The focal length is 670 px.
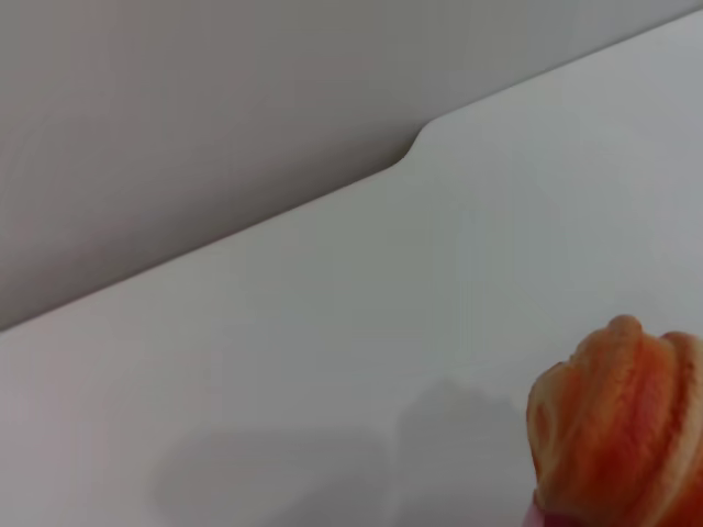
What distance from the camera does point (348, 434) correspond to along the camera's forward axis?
0.313 metres

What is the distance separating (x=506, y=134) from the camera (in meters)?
0.458

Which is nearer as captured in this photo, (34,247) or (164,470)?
(164,470)

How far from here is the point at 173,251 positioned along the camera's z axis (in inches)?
16.01

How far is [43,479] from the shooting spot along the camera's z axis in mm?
294

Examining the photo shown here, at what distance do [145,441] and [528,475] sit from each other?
174 millimetres

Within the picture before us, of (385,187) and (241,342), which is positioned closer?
(241,342)

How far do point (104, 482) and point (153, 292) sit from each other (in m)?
0.104

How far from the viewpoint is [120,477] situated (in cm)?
29.6

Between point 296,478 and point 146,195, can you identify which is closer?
point 296,478

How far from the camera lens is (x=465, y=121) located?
18.33 inches

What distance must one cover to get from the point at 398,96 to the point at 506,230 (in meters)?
0.109

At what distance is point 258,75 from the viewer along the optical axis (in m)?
0.346

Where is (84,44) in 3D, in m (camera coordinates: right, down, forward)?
(-0.108, -0.093, 0.281)

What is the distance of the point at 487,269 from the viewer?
380 mm

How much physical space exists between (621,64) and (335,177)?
24.8 centimetres

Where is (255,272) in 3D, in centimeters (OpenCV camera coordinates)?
(-4.9, 0.4, 37.1)
